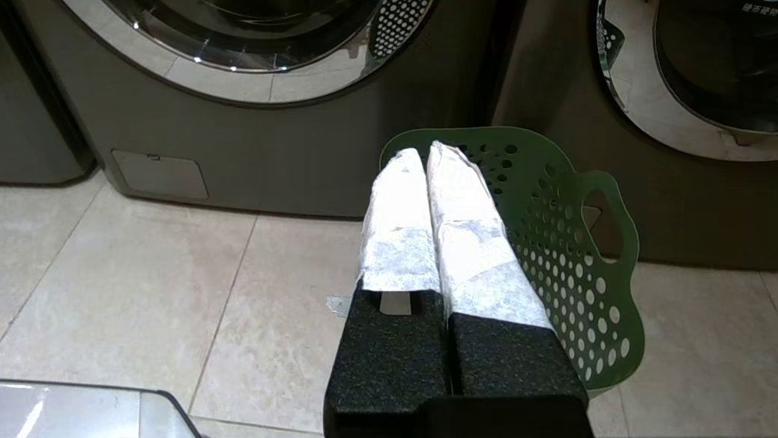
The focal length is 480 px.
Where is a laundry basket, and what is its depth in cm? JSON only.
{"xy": [541, 190], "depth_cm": 75.3}
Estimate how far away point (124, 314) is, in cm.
82.2
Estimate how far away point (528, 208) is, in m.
0.796
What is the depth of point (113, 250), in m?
0.906
